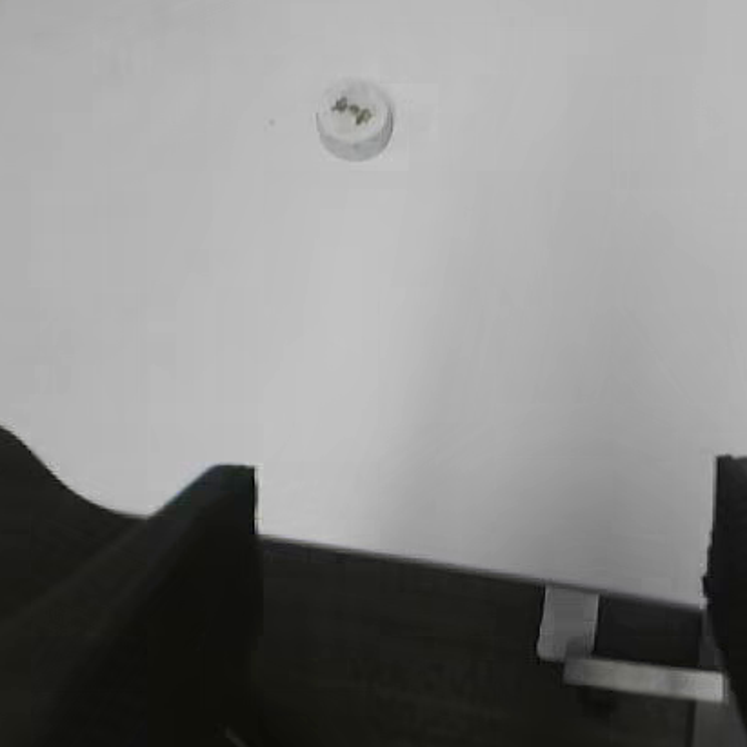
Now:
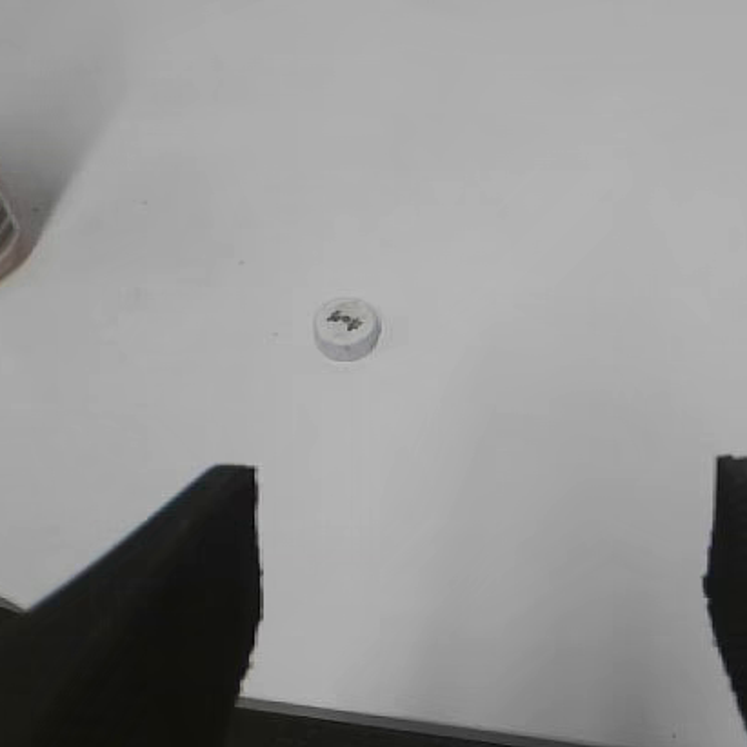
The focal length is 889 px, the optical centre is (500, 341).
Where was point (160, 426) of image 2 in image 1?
[146, 228]
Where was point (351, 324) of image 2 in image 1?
[360, 116]
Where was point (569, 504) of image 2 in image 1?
[599, 335]
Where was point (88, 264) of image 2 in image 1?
[50, 25]
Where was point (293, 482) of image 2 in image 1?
[296, 299]
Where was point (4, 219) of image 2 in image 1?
out of view
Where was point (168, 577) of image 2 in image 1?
on the gripper
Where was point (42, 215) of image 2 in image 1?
out of view
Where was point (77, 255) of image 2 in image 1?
[37, 13]
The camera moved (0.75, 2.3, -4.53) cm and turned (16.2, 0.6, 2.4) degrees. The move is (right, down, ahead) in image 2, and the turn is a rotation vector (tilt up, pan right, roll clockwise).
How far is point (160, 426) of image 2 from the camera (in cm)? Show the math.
Match in image 1: (146, 228)
Lens distortion: small
Corrected for the turn = (146, 228) rotated by (-16.2, -0.6, -2.4) degrees = (134, 497)
Shift in y = 497 - 426 = 71 px
Pixels from centre = 497 - 341 = 156 px
Depth = (focal length * move down - pixels from centre * move ahead) / shift = (889 * 2.3 - 156 * (-4.53)) / 71 = (2044.7 - (-706.68)) / 71 = 2751.38 / 71 = 38.8 cm
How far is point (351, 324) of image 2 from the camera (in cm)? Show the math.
Match in image 1: (360, 116)
Lens distortion: small
Corrected for the turn = (360, 116) rotated by (-16.2, -0.6, -2.4) degrees = (351, 378)
Shift in y = 378 - 324 = 54 px
Pixels from centre = 378 - 341 = 37 px
Depth = (focal length * move down - pixels from centre * move ahead) / shift = (889 * 2.3 - 37 * (-4.53)) / 54 = (2044.7 - (-167.61)) / 54 = 2212.31 / 54 = 41.0 cm
